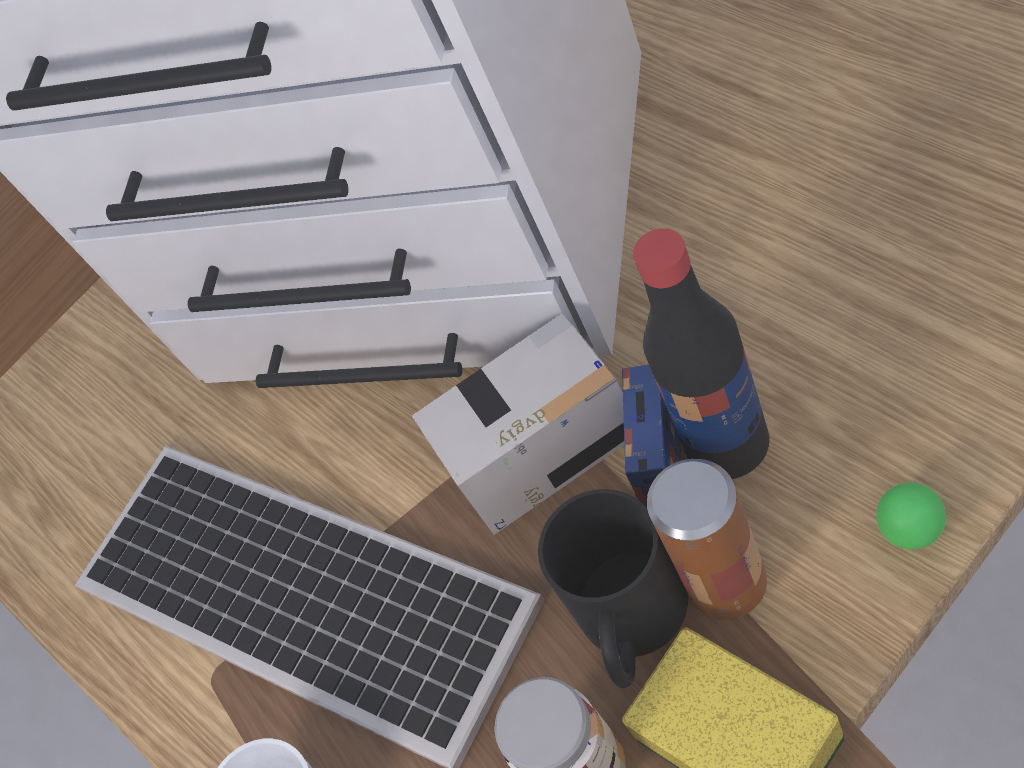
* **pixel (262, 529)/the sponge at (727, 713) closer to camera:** The sponge at (727, 713).
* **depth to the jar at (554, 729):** 77.4 centimeters.
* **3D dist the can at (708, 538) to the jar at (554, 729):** 14.2 centimeters.
